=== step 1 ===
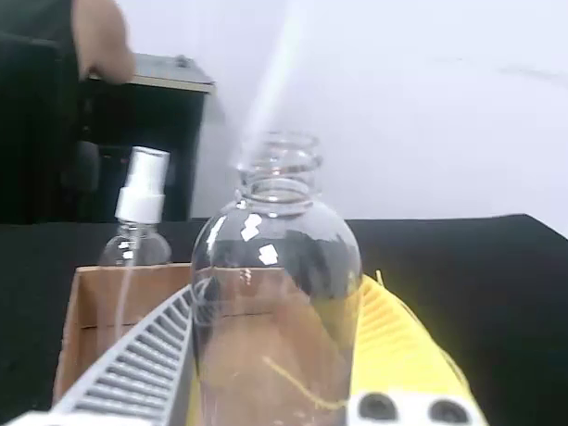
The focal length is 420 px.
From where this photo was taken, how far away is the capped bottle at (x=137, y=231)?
Roughly 25.3 centimetres.
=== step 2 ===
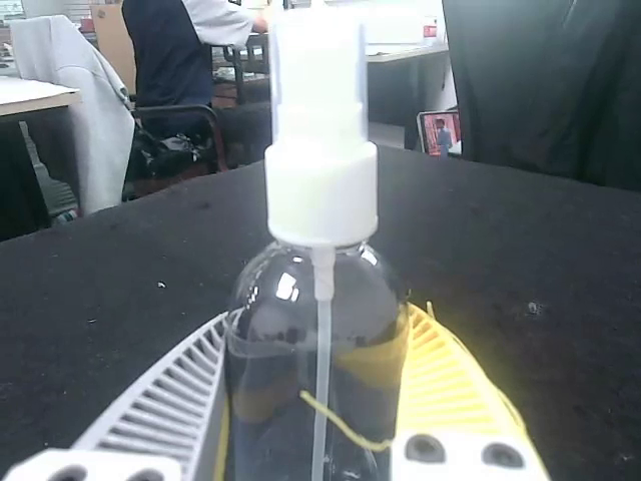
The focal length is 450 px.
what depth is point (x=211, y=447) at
Roughly 9.0 centimetres.
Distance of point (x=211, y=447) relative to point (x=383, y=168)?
Roughly 38.8 centimetres.
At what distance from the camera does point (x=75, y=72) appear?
Roughly 125.1 centimetres.
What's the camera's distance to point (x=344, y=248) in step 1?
Roughly 10.5 centimetres.
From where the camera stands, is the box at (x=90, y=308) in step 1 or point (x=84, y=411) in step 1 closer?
Point (x=84, y=411) in step 1.
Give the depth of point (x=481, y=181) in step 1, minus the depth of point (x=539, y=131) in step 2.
34.1 centimetres.
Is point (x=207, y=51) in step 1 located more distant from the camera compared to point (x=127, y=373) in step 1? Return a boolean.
True
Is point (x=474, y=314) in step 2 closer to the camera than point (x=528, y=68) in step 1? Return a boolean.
True
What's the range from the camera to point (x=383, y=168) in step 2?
Roughly 45.0 centimetres.
